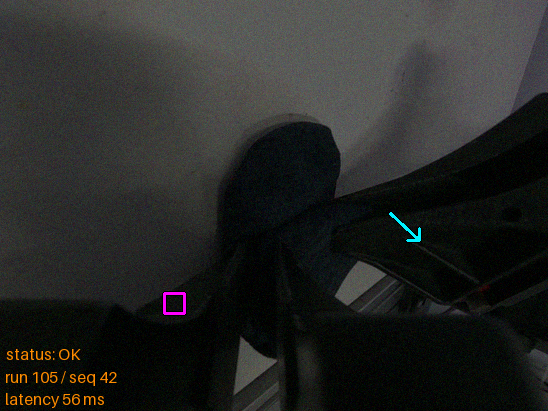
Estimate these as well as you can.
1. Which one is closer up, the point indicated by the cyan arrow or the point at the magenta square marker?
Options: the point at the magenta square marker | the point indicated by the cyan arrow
the point at the magenta square marker
